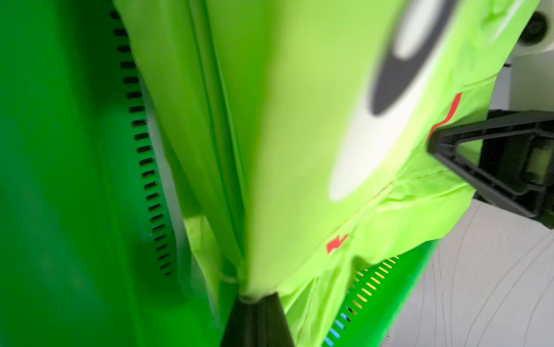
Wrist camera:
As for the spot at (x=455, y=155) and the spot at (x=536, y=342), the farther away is the spot at (x=536, y=342).
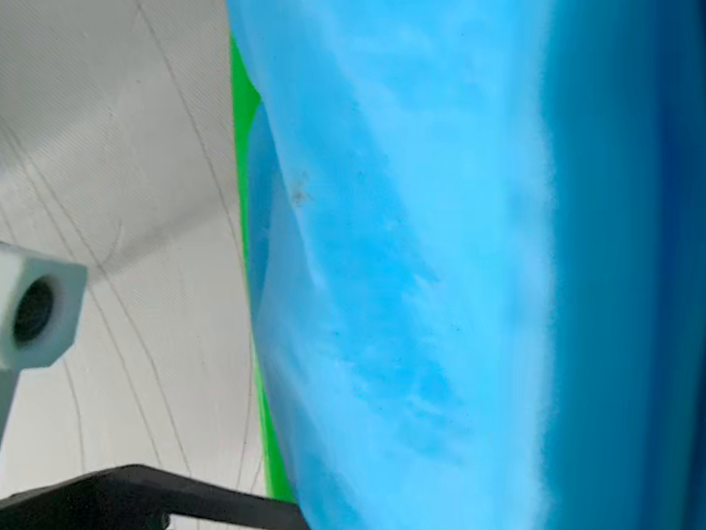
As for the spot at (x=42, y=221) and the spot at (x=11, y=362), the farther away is the spot at (x=42, y=221).
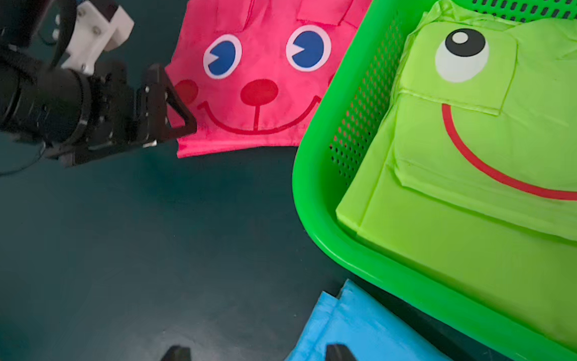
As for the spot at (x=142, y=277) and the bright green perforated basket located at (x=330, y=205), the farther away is the spot at (x=142, y=277).
